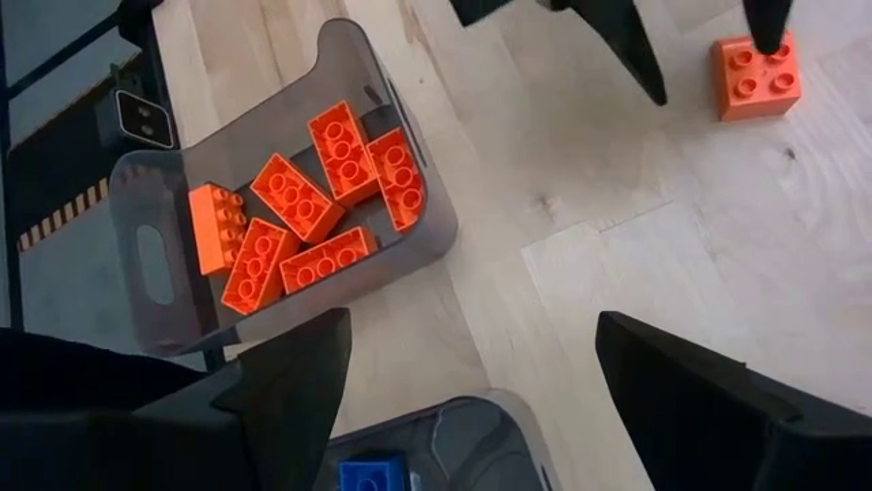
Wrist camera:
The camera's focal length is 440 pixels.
Input: Sweeping the small blue block at pixel (364, 472) away from the orange block at pixel (755, 81) means moving it which way in the image, left or right?
A) left B) right
Output: A
Input: Sliding the camera sideways to centre the orange block at pixel (755, 81), which way should it move, left or right?
A) left B) right
Output: B
Input: In the camera image, if the gripper moves a little to the right, is it moving away from or toward the small blue block at pixel (364, 472)?
A) away from B) toward
Output: A
